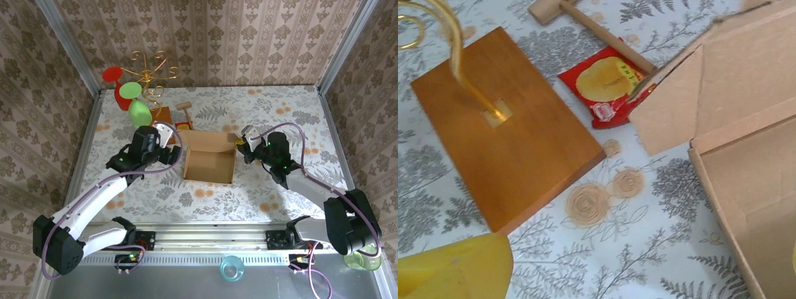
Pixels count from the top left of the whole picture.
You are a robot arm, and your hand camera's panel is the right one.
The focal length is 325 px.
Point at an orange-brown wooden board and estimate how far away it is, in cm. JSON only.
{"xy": [502, 128], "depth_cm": 32.0}
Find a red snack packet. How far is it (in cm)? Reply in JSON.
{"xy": [610, 82], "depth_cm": 32.6}
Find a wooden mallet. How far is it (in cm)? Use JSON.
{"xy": [558, 0], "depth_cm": 38.4}
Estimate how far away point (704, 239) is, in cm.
27.4
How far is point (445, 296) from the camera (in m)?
0.067
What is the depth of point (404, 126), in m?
0.355
